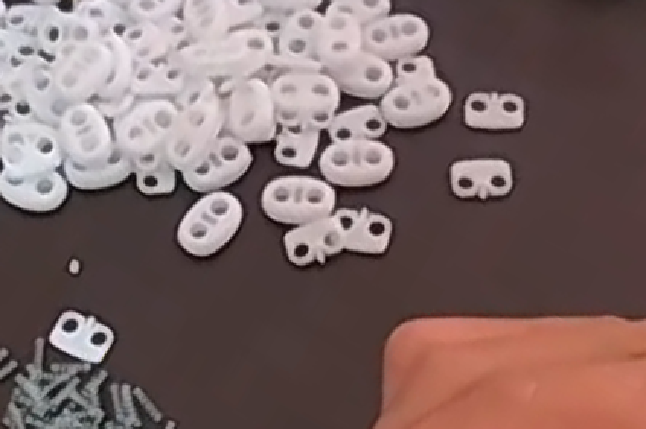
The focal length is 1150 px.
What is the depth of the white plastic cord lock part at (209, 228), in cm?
35.9
